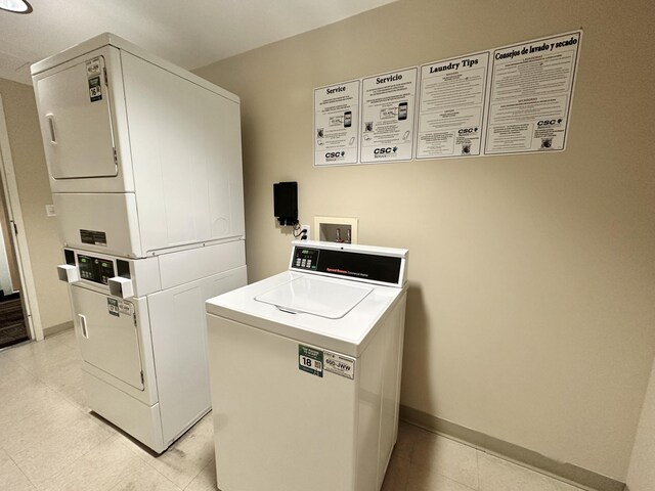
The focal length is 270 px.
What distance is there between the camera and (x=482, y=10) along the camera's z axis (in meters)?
1.23

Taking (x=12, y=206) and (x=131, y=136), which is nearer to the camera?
(x=131, y=136)

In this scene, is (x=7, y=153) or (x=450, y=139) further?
(x=7, y=153)

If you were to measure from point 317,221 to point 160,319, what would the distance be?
104cm

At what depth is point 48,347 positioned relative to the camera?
8.15 feet

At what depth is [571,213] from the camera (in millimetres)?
1190

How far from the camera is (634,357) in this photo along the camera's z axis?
3.80 feet

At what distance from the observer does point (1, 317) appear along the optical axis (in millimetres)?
3078

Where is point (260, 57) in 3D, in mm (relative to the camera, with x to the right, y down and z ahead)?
(-454, -1273, 1820)

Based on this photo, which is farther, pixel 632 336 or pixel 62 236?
pixel 62 236

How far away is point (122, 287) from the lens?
122 centimetres

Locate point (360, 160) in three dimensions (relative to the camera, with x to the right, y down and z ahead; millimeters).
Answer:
(198, -508, 1598)

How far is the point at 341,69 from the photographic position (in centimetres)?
157

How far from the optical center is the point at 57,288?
271 centimetres

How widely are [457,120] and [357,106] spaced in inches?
21.7

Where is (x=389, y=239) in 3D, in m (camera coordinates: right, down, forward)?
(0.37, -0.03, 1.59)

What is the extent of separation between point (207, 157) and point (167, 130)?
0.26 metres

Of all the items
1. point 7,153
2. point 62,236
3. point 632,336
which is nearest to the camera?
point 632,336

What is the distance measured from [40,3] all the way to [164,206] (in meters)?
1.29

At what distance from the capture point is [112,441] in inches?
59.5

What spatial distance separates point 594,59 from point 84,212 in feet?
7.79

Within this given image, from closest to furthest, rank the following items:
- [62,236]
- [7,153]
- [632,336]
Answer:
[632,336] → [62,236] → [7,153]

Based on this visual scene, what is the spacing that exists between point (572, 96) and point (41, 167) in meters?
4.01
